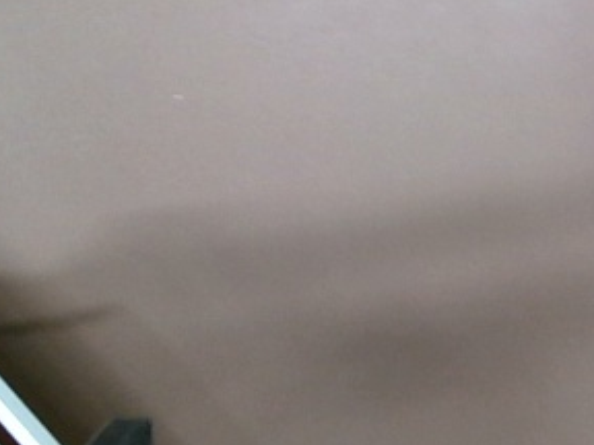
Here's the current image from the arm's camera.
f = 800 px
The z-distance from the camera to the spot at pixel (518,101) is 53.3cm.
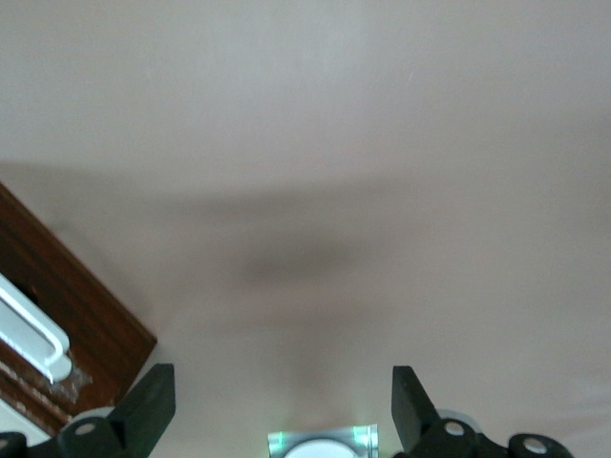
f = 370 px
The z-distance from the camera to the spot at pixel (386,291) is 58.9cm.
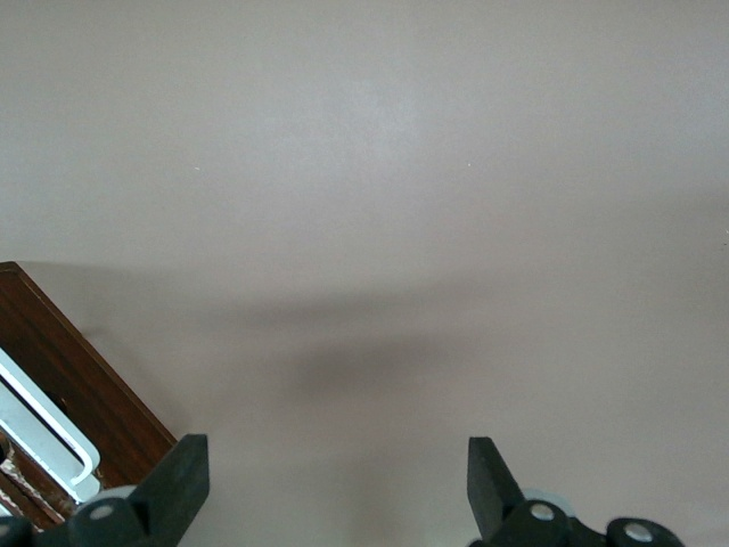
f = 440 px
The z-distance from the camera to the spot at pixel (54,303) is 57.6cm.
